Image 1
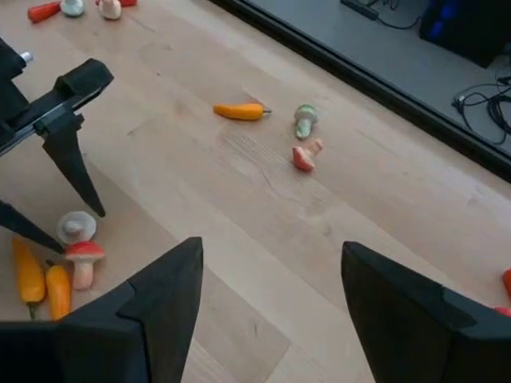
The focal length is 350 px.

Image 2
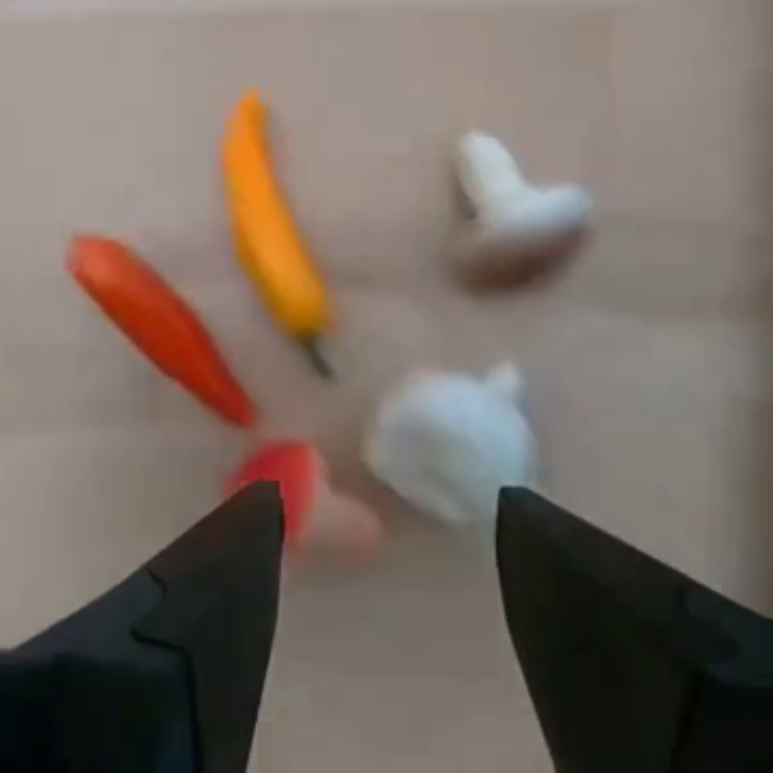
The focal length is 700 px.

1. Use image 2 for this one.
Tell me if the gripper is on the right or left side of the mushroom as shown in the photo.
left
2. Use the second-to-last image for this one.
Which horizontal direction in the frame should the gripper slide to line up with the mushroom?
left
